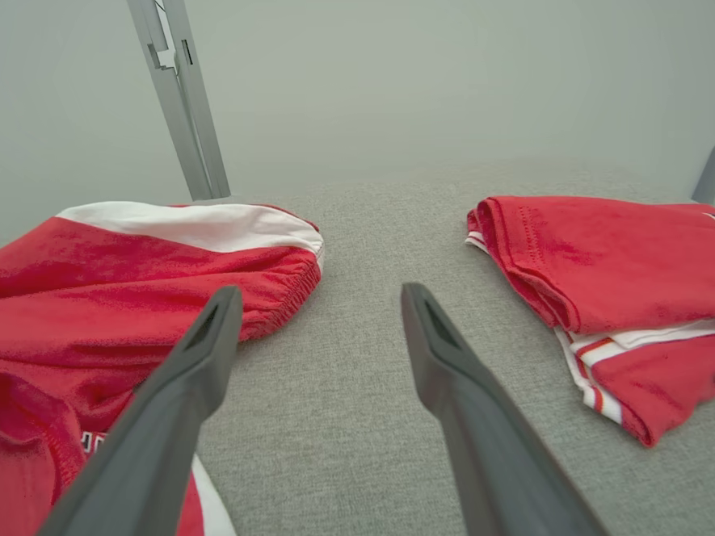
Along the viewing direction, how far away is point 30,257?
18.6cm
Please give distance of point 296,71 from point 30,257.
54.6cm
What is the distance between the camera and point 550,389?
21.1cm
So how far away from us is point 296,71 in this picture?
62.9cm
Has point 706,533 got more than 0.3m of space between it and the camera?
Nope
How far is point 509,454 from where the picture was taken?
6.7cm
